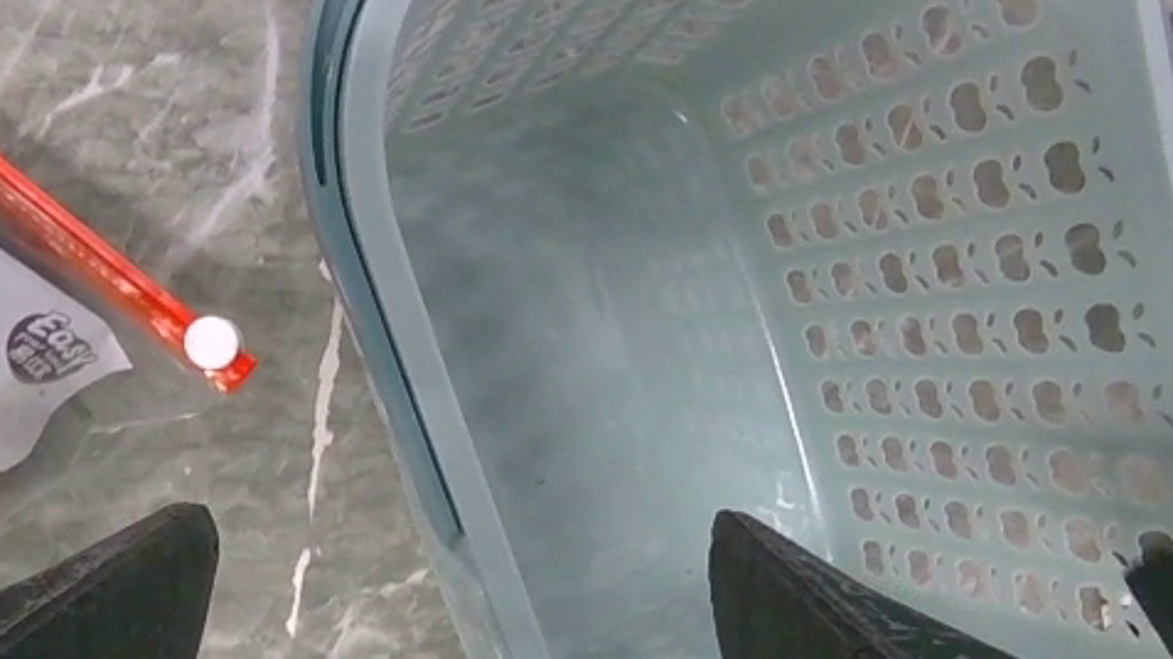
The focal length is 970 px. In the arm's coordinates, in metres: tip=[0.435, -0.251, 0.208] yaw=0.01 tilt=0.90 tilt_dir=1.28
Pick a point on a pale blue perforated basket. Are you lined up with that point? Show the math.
Pale blue perforated basket: pixel (748, 163)
Spot straight below the gripper: (456, 516)
Gap right in the picture ≈ 0.161 m
Gap up in the picture ≈ 0.108 m
Picture right, in the arm's axes = (cos(yaw), sin(yaw)) = (cos(0.01), sin(0.01)) = (1.000, 0.010)
Picture up, in the arm's axes = (-sin(yaw), cos(yaw)) = (-0.010, 1.000)
Move = gap right × picture right + gap up × picture up = 0.161 × (1.000, 0.010) + 0.108 × (-0.010, 1.000) = (0.160, 0.110) m
Target = tip + move = (0.435, -0.251) + (0.160, 0.110) = (0.595, -0.141) m
Length of the move = √(0.160² + 0.110²) = 0.194 m
Lined up (within 0.02 m)? 0.194 ≥ 0.02, so no
